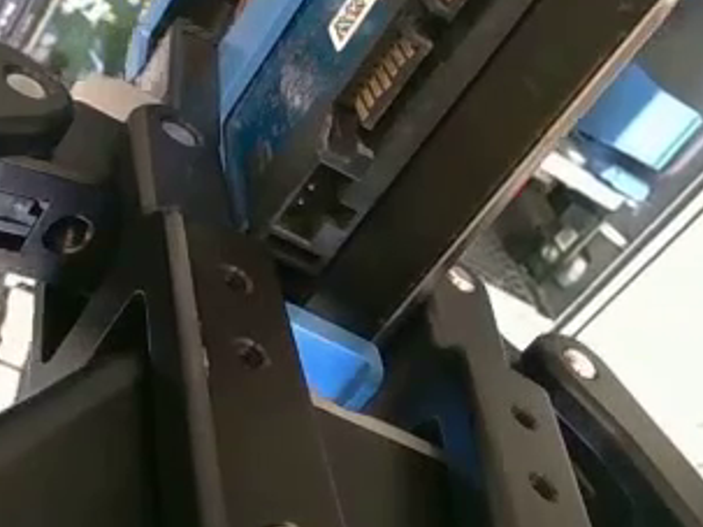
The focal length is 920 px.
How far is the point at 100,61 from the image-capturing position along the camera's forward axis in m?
0.441

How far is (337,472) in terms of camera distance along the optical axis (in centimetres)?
8.6

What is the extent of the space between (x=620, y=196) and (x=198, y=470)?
1.068 feet

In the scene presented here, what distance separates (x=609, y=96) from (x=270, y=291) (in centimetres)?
30.3

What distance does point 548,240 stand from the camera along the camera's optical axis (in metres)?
0.409

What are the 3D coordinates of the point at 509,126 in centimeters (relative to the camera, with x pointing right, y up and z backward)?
(1.7, 1.5, -10.1)

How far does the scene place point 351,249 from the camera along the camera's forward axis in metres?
0.110

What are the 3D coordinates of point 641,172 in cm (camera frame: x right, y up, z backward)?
(11.0, 3.6, -36.3)

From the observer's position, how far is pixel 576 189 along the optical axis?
14.30 inches

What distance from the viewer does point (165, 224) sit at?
0.091 metres

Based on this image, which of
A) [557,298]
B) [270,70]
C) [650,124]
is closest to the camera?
[270,70]

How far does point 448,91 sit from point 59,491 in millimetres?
58

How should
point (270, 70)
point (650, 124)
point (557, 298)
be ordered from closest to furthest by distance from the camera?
point (270, 70) → point (650, 124) → point (557, 298)

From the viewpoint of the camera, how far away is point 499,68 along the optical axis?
99 millimetres

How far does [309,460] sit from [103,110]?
0.058 meters

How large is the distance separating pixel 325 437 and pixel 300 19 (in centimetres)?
6.0

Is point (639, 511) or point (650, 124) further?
point (650, 124)

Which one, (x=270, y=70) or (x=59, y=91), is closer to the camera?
(x=59, y=91)

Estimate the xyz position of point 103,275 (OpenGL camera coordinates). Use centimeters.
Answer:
(-2.9, -0.1, -10.5)

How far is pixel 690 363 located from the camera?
666mm

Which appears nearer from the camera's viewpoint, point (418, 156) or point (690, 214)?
point (418, 156)

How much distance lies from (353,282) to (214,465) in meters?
0.046

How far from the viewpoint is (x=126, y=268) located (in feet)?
0.308
